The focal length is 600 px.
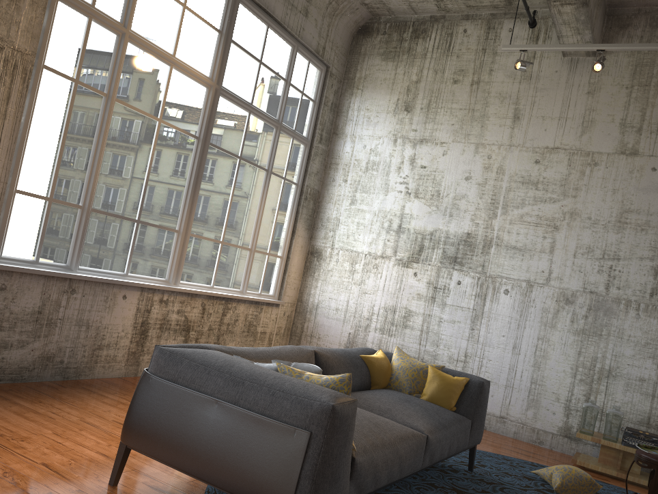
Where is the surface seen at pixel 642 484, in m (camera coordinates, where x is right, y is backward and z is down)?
(3.10, -5.92, 2.34)

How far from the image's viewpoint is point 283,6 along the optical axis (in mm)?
7483

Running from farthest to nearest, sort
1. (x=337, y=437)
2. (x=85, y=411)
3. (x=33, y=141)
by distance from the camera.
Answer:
(x=33, y=141)
(x=85, y=411)
(x=337, y=437)

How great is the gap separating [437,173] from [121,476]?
5.77m

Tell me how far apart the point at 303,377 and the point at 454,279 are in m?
4.83

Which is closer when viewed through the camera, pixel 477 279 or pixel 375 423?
pixel 375 423

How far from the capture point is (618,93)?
7.17 metres

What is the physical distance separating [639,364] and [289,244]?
459 cm

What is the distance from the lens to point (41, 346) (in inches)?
205

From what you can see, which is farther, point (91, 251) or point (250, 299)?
point (250, 299)

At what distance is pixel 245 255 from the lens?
7676 millimetres

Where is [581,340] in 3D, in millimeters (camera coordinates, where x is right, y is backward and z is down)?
(2904, -6946, 1078)

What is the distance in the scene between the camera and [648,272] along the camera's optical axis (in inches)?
265

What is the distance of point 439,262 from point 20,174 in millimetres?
4996

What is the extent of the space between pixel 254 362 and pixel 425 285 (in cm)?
471

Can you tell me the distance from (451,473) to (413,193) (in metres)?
4.10

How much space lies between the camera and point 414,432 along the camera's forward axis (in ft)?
12.9

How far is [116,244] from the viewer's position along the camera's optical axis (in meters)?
5.86

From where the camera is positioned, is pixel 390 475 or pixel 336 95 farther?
pixel 336 95

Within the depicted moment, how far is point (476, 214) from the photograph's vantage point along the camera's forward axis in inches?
305

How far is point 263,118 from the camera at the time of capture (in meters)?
7.57

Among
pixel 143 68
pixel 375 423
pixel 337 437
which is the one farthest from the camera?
pixel 143 68

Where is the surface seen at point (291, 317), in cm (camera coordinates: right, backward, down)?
(-54, -874, 102)
